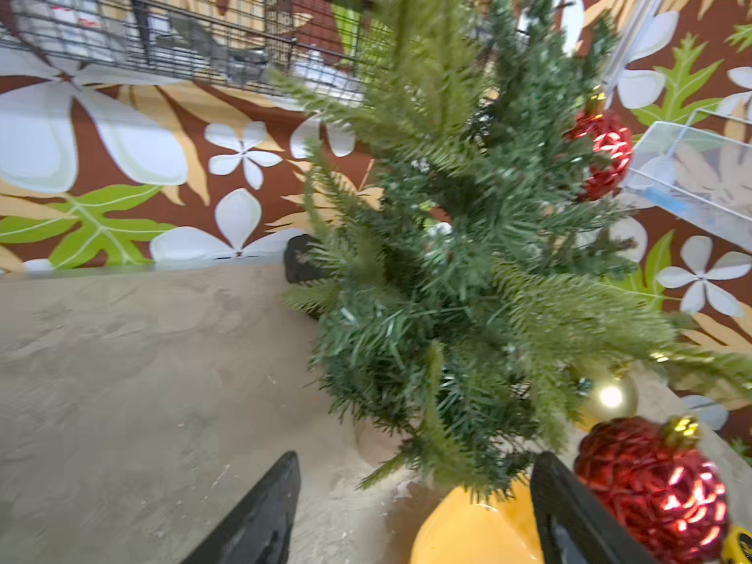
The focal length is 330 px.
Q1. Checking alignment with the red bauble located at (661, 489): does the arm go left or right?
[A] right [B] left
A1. A

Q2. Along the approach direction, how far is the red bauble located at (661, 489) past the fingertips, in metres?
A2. 0.018 metres.

